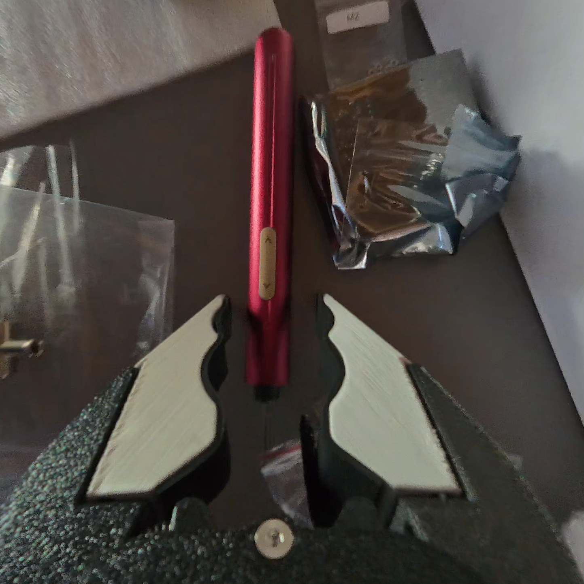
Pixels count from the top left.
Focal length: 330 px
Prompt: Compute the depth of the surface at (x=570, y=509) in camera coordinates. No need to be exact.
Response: 5 inches

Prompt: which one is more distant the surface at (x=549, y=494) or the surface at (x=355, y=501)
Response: the surface at (x=549, y=494)

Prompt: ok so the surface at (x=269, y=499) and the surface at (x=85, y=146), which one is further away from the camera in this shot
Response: the surface at (x=85, y=146)

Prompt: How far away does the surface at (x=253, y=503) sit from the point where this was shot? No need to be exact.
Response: 5 inches

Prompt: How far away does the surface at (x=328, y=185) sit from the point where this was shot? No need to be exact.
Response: 6 inches

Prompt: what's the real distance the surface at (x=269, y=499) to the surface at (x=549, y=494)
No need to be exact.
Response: 5 inches

